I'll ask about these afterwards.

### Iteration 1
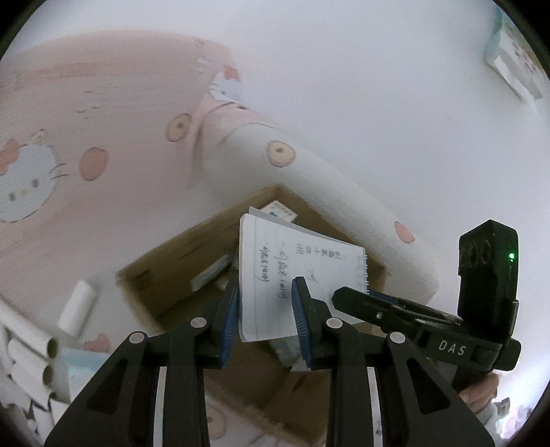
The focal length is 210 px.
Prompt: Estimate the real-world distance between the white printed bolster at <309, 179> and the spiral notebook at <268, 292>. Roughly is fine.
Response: About 26 cm.

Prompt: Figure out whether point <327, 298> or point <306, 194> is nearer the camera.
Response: Point <327, 298>.

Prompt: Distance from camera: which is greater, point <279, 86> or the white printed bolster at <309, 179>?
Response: Point <279, 86>.


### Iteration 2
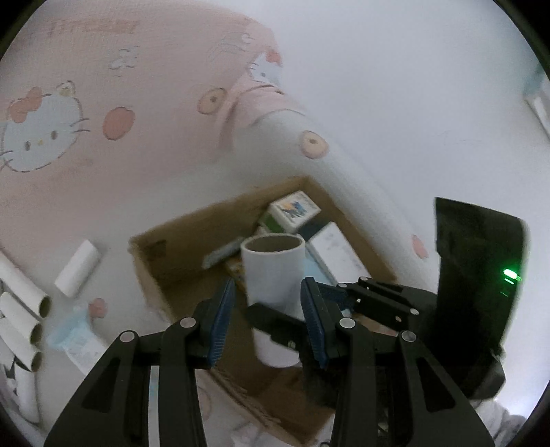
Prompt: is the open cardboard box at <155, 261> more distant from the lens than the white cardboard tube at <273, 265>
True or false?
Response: True.

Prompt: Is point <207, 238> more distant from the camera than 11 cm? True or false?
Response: True.


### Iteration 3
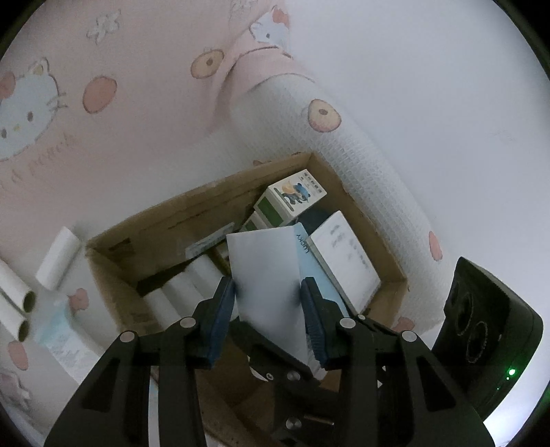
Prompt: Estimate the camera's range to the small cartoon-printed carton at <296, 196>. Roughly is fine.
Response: About 25 cm.

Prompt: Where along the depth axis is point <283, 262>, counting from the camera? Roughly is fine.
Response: About 12 cm.

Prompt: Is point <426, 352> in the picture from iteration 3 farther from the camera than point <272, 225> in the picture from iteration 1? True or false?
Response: False.

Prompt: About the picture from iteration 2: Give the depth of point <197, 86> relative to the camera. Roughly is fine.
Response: About 35 cm.


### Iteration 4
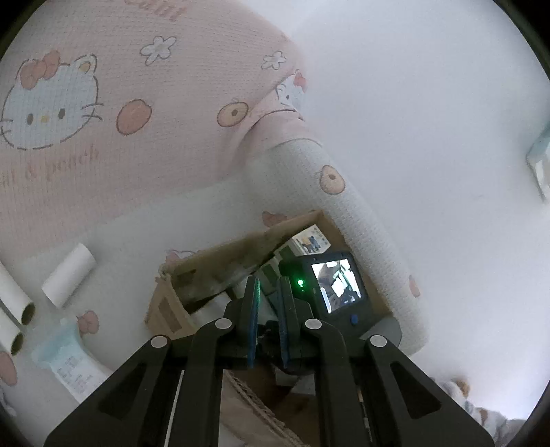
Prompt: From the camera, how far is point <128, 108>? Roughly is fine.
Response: About 25 cm.

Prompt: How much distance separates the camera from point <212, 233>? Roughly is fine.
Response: About 46 cm.

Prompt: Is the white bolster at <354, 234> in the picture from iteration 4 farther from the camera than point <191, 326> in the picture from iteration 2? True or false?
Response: True.

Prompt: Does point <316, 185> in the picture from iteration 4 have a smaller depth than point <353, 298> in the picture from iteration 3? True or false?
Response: False.

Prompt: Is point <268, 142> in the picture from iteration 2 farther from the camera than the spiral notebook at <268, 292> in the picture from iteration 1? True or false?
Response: True.

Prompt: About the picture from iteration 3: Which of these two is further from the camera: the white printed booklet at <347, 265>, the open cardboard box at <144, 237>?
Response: The white printed booklet.

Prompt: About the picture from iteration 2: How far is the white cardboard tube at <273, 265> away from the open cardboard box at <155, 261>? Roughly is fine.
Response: About 15 cm.

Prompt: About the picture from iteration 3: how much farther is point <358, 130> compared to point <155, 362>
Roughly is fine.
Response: About 20 cm.

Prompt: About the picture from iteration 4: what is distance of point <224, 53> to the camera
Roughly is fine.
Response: About 29 cm.

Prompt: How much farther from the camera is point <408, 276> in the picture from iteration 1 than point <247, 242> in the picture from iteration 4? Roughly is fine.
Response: 7 cm.

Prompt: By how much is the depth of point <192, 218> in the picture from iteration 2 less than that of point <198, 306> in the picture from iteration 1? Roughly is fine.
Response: 13 cm.

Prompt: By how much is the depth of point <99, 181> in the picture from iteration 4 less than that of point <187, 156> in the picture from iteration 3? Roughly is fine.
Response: 9 cm.

